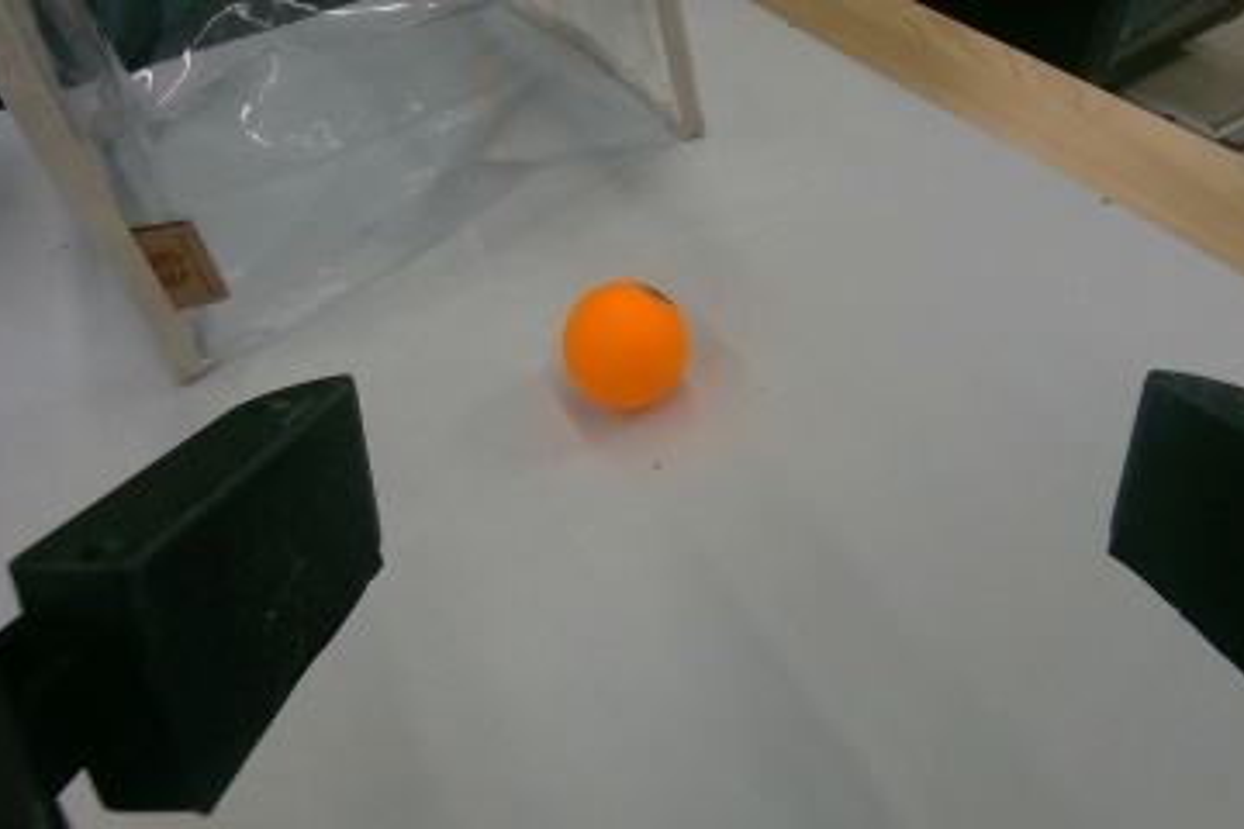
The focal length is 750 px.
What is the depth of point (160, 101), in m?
0.388
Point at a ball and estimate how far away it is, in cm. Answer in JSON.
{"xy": [627, 347], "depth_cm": 22.5}
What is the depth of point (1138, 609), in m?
0.197
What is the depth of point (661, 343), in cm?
22.7
